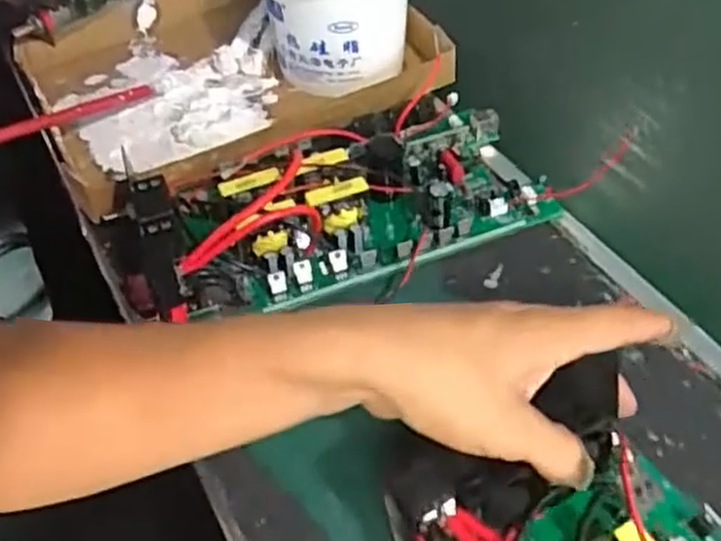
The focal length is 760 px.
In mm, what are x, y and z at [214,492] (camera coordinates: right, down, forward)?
(-76, 114, 399)

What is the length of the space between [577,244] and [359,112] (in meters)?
0.193

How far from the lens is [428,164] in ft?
1.763

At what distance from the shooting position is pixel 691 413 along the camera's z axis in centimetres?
41.7

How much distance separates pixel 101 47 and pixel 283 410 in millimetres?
464

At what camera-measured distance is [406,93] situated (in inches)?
22.22

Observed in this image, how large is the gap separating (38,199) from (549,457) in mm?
916

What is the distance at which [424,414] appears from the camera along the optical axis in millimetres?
317

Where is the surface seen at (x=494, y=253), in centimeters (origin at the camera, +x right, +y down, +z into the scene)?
(8.7, -1.1, 49.4)

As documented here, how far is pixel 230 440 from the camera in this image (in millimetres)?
341

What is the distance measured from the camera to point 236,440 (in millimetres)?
341

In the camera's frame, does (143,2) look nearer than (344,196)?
No

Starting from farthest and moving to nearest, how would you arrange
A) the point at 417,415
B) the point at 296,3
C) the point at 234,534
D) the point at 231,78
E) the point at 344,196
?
the point at 231,78 > the point at 296,3 > the point at 344,196 > the point at 234,534 > the point at 417,415

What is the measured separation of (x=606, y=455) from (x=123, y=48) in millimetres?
525

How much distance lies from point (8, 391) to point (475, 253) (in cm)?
28.5

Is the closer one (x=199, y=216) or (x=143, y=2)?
(x=199, y=216)

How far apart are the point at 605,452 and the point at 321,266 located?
21.5 centimetres

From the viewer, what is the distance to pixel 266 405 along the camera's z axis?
0.328m

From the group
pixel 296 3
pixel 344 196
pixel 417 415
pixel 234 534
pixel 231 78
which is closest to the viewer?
pixel 417 415

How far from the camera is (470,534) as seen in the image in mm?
327

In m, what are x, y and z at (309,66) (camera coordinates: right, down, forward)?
(-0.041, -0.164, 0.595)

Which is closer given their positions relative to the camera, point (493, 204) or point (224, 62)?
point (493, 204)

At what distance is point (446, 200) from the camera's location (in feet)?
1.601
